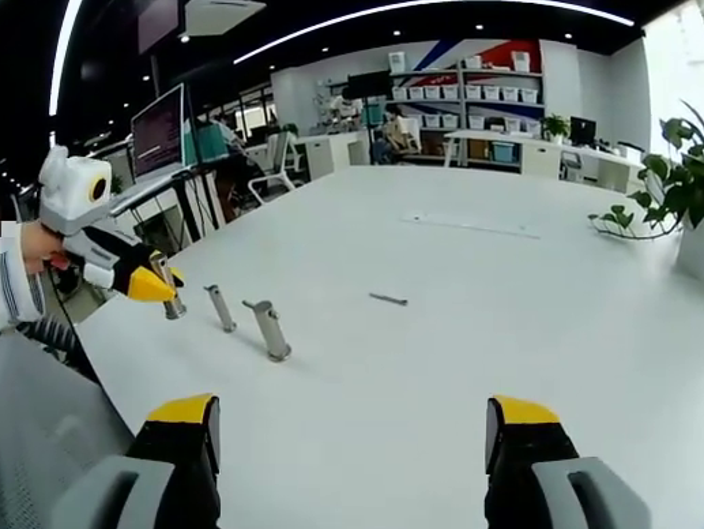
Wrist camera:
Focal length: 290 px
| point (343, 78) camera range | 518.7 centimetres. |
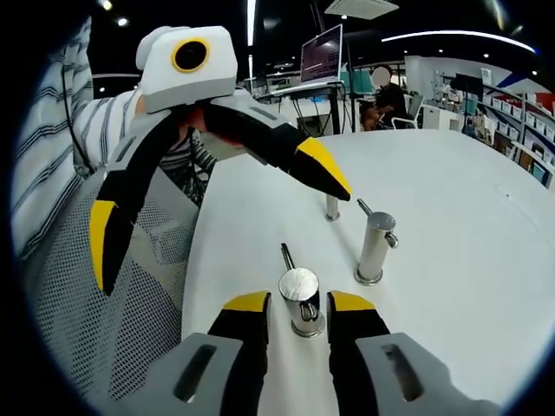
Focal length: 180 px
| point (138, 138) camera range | 8.8 centimetres. |
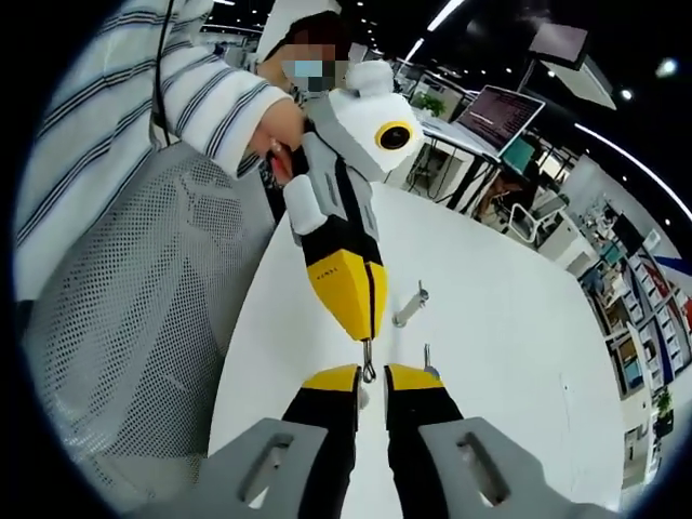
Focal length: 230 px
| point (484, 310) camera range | 35.0 centimetres. |
